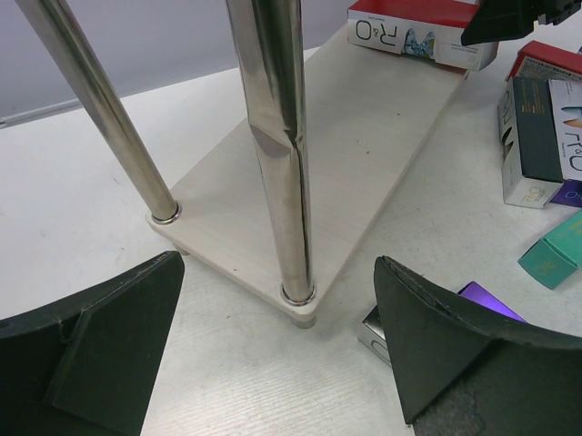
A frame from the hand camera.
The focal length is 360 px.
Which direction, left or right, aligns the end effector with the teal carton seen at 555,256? right
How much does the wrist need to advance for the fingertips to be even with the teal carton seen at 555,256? 10.4 centimeters
